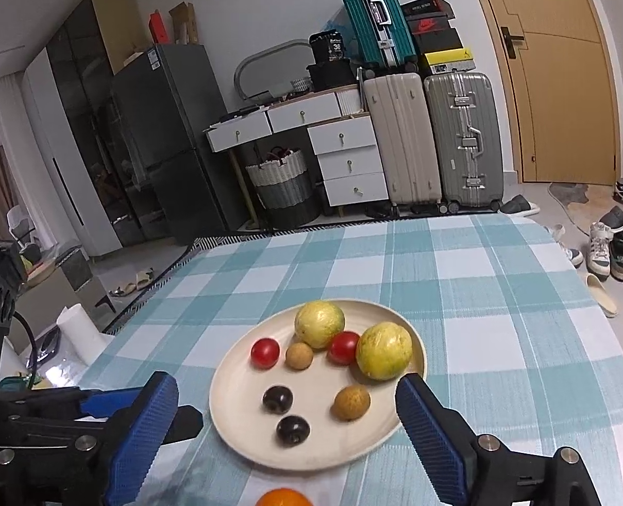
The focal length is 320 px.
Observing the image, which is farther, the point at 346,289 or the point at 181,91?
the point at 181,91

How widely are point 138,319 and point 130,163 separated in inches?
116.14

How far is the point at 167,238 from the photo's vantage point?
10.628ft

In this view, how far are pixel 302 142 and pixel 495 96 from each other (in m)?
1.712

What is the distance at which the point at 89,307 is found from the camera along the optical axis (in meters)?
1.639

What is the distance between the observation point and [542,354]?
25.2 cm

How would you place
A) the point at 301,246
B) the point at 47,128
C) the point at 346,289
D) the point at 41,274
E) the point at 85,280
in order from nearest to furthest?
1. the point at 346,289
2. the point at 301,246
3. the point at 41,274
4. the point at 85,280
5. the point at 47,128

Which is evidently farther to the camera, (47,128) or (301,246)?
(47,128)

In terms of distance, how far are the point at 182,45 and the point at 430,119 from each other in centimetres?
209.6

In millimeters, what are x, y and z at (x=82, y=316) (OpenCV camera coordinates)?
(-542, 133, 598)

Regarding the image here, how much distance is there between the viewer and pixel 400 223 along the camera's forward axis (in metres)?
0.607

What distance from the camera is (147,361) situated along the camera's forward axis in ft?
1.330

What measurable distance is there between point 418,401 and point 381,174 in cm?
204.4

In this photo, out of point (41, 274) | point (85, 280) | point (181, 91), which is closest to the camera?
point (41, 274)

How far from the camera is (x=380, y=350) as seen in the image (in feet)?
0.863

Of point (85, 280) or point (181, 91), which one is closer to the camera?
point (85, 280)

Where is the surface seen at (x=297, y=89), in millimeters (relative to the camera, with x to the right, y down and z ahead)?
(-84, -1265, 2205)

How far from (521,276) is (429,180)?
1.698m

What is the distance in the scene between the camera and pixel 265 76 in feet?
7.940

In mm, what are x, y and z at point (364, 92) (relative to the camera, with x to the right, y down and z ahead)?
(337, -996, 1760)

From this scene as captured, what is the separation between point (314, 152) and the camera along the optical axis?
7.474 feet

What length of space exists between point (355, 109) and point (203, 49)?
66.96 inches

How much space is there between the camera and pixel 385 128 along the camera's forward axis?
1.832 metres
